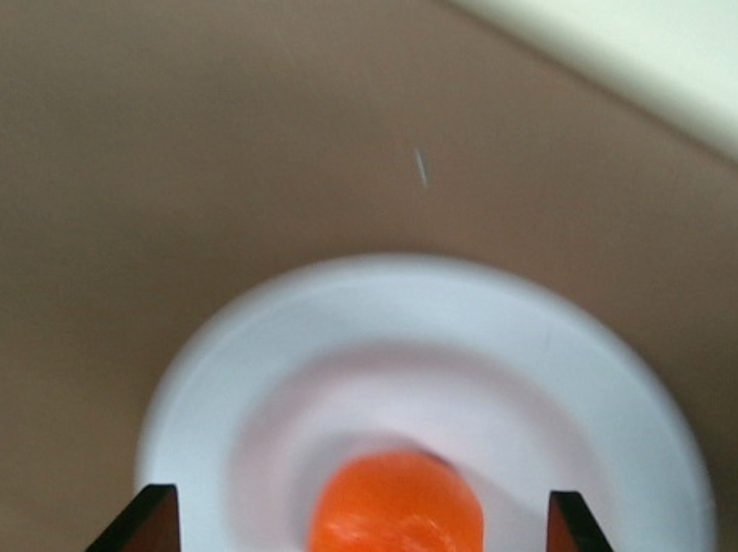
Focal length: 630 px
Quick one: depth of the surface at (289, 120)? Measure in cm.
24.5

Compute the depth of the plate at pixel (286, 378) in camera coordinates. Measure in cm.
24.4

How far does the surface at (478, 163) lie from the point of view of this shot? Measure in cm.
23.3

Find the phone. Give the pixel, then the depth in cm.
no phone in this image

